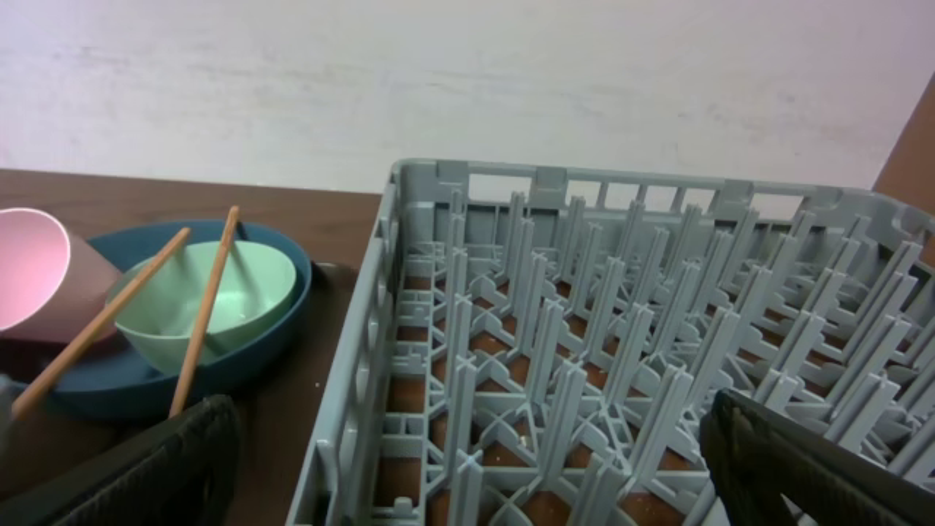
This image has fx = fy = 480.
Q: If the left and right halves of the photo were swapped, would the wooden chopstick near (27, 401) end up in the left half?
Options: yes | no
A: no
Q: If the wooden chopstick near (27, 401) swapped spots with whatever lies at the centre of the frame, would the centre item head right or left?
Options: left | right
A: left
